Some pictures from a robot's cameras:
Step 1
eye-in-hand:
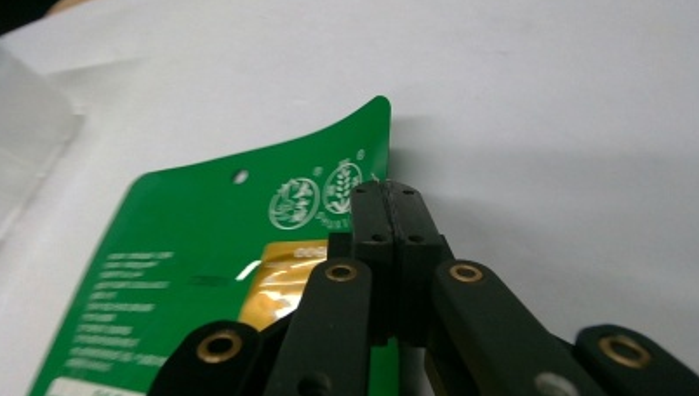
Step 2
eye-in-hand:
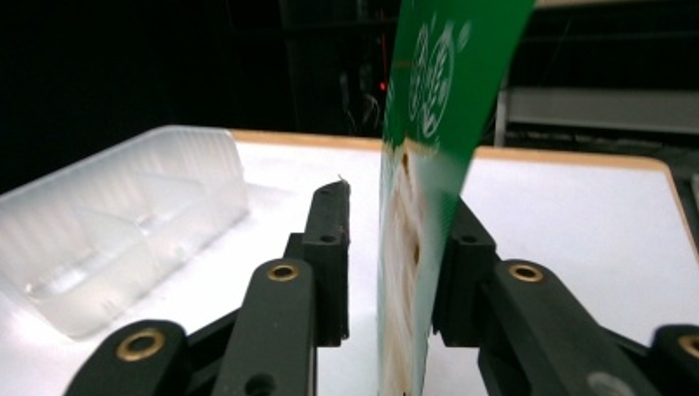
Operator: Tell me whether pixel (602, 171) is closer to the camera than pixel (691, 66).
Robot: Yes
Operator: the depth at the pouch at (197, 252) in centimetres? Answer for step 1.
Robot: 15 cm
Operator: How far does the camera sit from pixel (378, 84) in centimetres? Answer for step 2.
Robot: 210 cm
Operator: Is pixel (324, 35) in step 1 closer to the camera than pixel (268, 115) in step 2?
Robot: Yes
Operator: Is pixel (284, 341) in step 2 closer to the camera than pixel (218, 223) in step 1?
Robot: Yes
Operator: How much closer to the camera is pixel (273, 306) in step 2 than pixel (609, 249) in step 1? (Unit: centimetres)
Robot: 4 cm
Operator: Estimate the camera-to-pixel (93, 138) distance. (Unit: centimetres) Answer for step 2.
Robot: 118 cm
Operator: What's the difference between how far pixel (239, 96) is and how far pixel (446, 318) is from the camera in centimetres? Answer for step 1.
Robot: 14 cm
